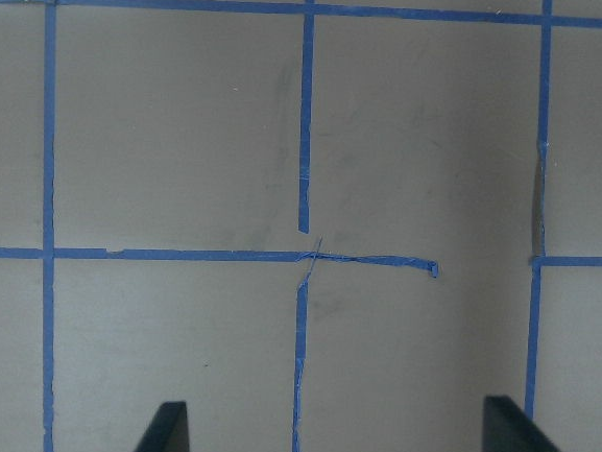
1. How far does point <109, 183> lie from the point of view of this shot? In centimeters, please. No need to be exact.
46
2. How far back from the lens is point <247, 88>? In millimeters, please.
467
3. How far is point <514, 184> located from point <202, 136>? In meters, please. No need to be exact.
0.31
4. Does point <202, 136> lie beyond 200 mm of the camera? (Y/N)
Y.
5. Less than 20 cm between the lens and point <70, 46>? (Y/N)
N.
